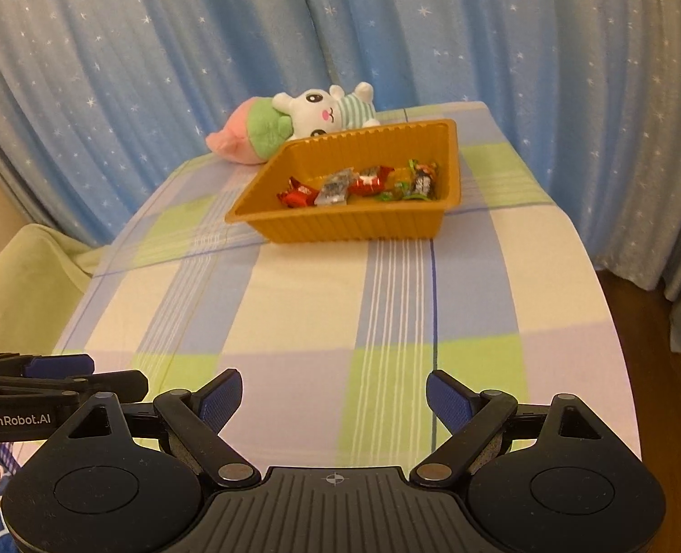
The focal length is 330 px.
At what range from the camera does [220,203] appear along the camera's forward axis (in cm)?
58.7

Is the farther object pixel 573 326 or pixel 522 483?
pixel 573 326

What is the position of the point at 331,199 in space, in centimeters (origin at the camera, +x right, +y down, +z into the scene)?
(-1.2, -10.2, 44.3)

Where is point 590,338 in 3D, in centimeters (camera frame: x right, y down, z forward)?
(21.9, 5.1, 23.3)

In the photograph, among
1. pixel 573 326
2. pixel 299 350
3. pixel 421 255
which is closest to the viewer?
pixel 573 326

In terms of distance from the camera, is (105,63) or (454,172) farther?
(105,63)

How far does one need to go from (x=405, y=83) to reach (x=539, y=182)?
49.1cm

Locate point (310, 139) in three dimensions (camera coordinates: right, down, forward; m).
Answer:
(-0.047, -0.219, 0.509)

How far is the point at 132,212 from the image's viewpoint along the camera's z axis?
1.13 meters

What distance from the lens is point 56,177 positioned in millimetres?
989

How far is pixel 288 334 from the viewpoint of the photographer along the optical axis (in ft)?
1.11

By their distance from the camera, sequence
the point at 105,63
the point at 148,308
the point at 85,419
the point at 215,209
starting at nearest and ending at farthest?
the point at 85,419 < the point at 148,308 < the point at 215,209 < the point at 105,63

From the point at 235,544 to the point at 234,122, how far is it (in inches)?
26.10

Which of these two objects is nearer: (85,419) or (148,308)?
(85,419)

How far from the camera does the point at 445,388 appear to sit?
0.11 meters

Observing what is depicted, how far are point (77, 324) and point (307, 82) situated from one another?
27.28 inches

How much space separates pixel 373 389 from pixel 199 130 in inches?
34.18

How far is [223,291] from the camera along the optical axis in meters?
0.41

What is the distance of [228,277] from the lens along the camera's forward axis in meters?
0.43

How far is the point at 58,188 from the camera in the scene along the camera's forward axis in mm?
1017

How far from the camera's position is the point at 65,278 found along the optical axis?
3.631 ft

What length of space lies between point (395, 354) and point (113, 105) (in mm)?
1070

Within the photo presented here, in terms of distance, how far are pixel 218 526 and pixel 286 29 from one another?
31.36 inches
